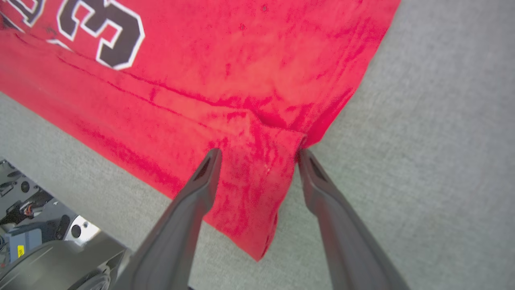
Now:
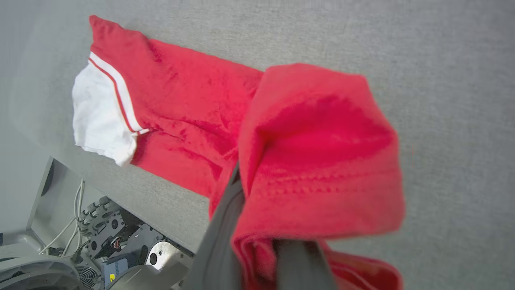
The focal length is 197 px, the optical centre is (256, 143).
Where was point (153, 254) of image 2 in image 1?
[76, 226]
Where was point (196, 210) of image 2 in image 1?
[130, 199]
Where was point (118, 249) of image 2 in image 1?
[30, 217]
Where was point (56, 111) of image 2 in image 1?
out of view
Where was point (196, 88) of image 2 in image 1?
[147, 19]
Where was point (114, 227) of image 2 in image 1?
[24, 190]
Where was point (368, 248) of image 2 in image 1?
hidden
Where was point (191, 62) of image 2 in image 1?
out of view
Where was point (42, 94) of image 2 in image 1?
out of view
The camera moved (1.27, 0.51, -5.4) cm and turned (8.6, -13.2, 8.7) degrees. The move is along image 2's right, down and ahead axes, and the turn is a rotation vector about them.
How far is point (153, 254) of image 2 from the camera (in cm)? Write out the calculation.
Match in image 1: (76, 226)
Lens distortion: too large to triangulate
Estimated depth ≈ 49.1 cm
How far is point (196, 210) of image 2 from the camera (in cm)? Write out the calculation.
Match in image 1: (130, 199)
Lens distortion: small
Corrected for the turn = (130, 199) rotated by (-8.6, 13.2, -8.7) degrees = (192, 239)
Shift in y = 239 − 210 = 29 px
Pixels from centre = 239 − 143 = 96 px
Depth = (focal length × move down − pixels from centre × move ahead) ÷ shift = (197 × 0.51 − 96 × (-5.4)) ÷ 29 = (100.47 − (-518.4)) ÷ 29 = 618.87 ÷ 29 = 21.3 cm
